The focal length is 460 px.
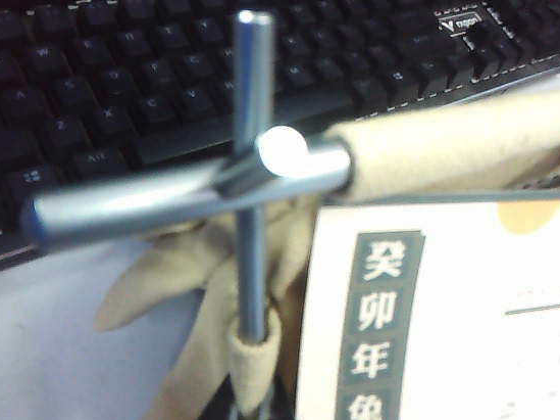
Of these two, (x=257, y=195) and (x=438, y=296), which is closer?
(x=257, y=195)

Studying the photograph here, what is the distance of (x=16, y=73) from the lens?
183 mm

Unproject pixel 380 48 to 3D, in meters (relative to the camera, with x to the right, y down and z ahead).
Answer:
(0.054, -0.087, 0.246)

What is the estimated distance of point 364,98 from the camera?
0.230 m

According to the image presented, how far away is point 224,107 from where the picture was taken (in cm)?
20.6

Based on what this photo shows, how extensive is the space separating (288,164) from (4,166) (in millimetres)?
144

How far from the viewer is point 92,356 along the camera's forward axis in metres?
0.175

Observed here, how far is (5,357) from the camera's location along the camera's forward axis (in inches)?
6.62

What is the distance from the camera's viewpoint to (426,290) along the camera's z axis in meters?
0.105

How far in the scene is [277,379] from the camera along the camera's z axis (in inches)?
3.65

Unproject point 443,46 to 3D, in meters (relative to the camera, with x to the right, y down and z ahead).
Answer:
(0.095, -0.095, 0.264)

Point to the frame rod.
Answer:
(249, 145)

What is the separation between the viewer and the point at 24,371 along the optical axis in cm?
16.8

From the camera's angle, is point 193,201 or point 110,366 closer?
point 193,201

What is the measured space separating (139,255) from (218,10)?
12.1cm

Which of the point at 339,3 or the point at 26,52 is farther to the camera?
the point at 339,3

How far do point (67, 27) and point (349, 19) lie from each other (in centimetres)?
14.1

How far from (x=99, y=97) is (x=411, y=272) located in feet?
0.491
